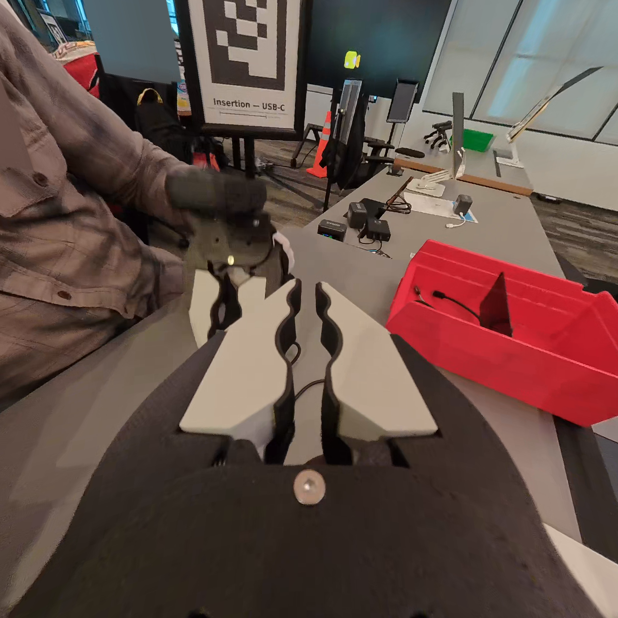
Input: Which has more distance from the camera: point 503,91 or point 276,381?
Output: That would be point 503,91.
Input: Which has more distance from the camera: point 380,281 or point 484,348?
Output: That would be point 380,281.
Input: Which has more distance from the camera: point 13,307 or point 33,90?
Output: That would be point 33,90.
